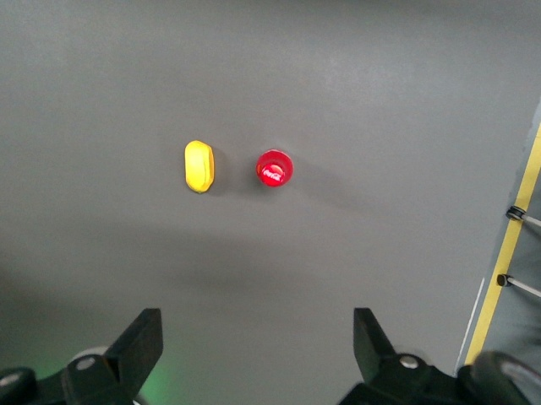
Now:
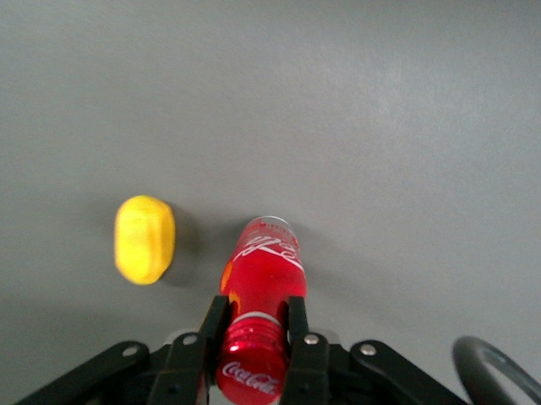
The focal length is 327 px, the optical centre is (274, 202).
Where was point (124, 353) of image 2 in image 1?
on the gripper
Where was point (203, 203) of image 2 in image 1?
[229, 145]
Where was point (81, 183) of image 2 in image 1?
[158, 139]
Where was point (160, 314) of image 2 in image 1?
[208, 214]
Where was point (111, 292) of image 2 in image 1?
[179, 203]
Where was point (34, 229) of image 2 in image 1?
[132, 169]
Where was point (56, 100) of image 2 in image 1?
[141, 93]
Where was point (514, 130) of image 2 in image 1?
[400, 90]
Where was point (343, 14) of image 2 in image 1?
[299, 32]
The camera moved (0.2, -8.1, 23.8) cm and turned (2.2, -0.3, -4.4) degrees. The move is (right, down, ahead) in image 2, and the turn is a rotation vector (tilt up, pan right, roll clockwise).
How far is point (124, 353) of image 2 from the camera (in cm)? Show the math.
Match in image 1: it moves with the camera, so can't triangulate
Depth ≈ 10.3 cm
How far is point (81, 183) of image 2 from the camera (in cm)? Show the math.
Match in image 1: (158, 139)
Lens distortion: small
Corrected for the turn = (158, 139) rotated by (-2.2, 0.3, 4.4) degrees = (165, 143)
Parallax in x = 165 - 81 = 84 px
Pixels from centre = 165 - 274 = -109 px
Depth = (focal length · move right - pixels from centre · move ahead) / parallax = (327 · 0.2 - (-109) · 23.8) / 84 = (65.4 - (-2594.2)) / 84 = 2659.6 / 84 = 31.7 cm
